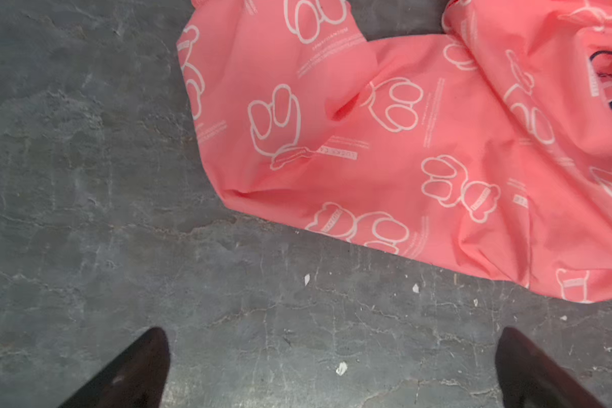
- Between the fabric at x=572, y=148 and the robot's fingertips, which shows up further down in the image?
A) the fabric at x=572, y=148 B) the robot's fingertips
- B) the robot's fingertips
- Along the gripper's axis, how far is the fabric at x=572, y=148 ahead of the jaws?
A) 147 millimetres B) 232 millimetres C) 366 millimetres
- A) 147 millimetres
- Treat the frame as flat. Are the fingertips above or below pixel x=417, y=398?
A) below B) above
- B) above
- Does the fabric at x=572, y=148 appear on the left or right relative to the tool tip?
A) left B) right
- B) right
